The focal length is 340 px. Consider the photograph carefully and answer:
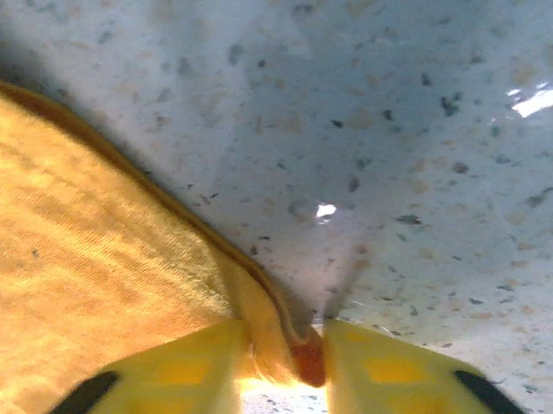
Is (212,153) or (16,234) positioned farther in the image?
(16,234)

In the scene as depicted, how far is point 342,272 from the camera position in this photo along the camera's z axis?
78 mm

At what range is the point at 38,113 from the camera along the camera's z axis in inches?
2.50

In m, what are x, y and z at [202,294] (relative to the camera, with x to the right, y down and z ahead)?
(-0.019, 0.022, 0.088)

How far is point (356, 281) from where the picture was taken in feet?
0.26

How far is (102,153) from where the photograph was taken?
0.224 ft

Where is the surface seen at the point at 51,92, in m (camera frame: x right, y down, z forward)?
(-0.044, -0.023, 0.065)

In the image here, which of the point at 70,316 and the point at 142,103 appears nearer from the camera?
the point at 142,103

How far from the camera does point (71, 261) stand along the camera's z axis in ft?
0.30

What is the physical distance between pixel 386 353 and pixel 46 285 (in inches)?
3.98

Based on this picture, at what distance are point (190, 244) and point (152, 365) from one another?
0.03 m

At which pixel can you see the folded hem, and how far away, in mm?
(285, 331), 85 mm

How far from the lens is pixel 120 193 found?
0.07m

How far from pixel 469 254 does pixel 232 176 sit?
50 mm

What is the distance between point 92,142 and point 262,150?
0.114ft

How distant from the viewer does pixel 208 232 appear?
7.8cm

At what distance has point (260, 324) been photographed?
0.09 meters

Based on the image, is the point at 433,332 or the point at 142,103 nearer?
the point at 142,103
